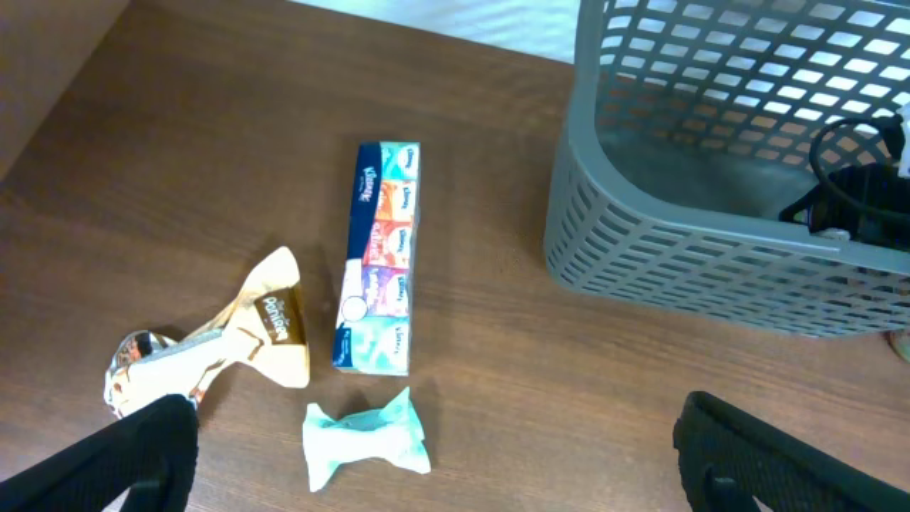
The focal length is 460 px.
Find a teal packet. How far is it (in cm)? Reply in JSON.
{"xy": [367, 437], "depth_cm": 43.0}
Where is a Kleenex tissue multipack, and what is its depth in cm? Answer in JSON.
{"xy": [378, 255], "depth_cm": 49.3}
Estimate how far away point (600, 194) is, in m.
0.29
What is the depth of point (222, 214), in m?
0.56
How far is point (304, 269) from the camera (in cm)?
54.2
